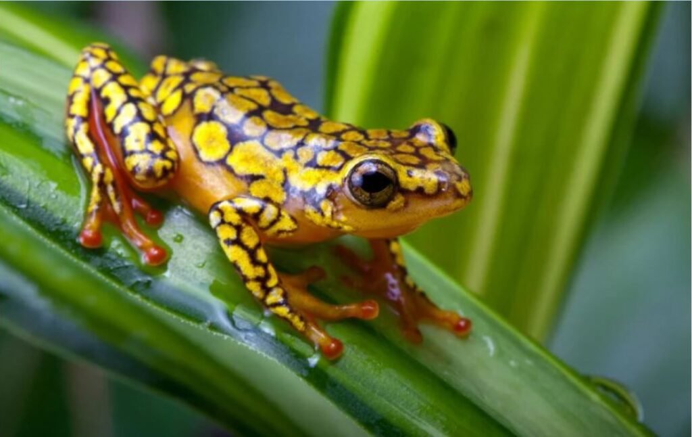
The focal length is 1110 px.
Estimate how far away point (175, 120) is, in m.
0.068
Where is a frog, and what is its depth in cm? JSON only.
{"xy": [261, 181], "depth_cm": 6.5}
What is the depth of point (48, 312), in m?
0.059
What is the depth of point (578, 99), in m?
0.072
